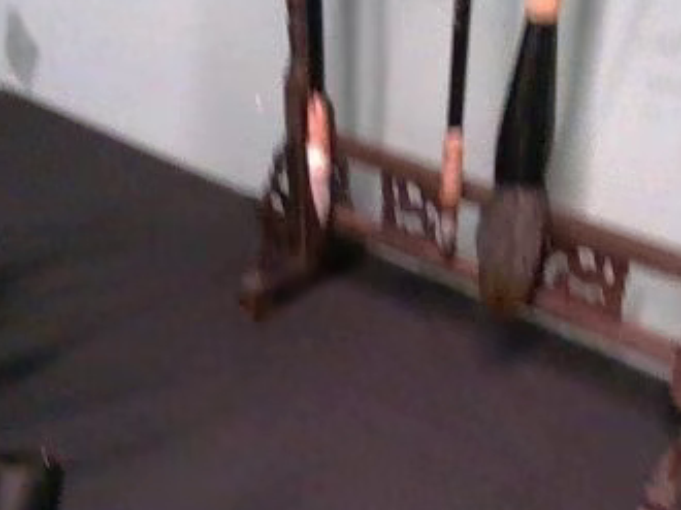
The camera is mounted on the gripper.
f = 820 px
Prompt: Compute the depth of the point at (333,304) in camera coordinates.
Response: 493 mm

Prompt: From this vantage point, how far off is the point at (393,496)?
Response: 364 mm

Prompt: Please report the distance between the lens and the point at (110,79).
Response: 704 mm

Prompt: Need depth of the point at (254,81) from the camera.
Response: 575 mm

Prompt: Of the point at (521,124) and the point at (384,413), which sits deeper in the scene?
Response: The point at (384,413)

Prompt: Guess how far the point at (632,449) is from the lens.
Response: 382 mm

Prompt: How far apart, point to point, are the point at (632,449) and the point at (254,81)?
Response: 351 mm

